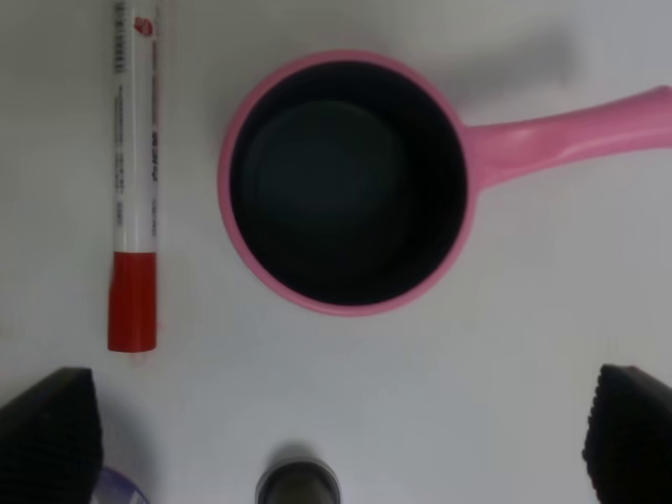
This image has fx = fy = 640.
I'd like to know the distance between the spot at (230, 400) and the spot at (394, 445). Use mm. 72 mm
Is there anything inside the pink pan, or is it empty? It looks empty
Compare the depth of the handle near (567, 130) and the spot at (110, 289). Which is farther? The spot at (110, 289)
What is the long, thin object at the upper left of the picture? It is a marker pen with a white body and a red cap.
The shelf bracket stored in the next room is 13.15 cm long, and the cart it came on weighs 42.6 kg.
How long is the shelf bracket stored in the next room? 13.15 cm
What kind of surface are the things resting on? A plain white surface
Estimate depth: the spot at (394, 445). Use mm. 270 mm
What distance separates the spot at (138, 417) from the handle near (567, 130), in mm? 190 mm
